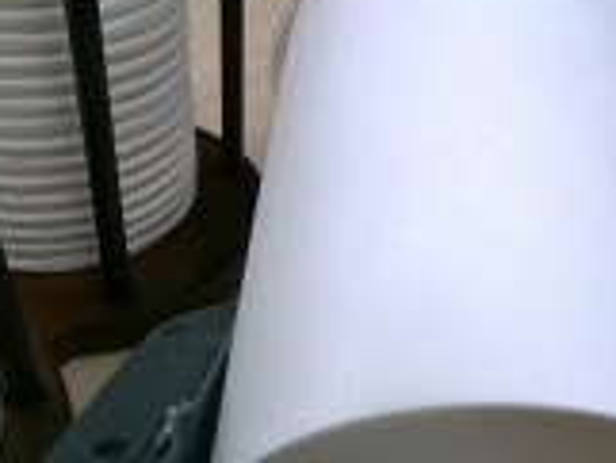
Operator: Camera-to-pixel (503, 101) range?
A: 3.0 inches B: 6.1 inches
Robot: A
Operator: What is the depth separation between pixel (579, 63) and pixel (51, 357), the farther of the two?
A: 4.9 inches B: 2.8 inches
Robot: A
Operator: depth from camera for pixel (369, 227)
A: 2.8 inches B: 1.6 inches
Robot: A
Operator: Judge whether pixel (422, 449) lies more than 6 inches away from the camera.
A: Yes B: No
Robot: B
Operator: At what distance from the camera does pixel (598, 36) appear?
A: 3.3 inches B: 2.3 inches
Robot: A
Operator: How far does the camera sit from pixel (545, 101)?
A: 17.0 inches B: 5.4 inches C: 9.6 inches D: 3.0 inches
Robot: D
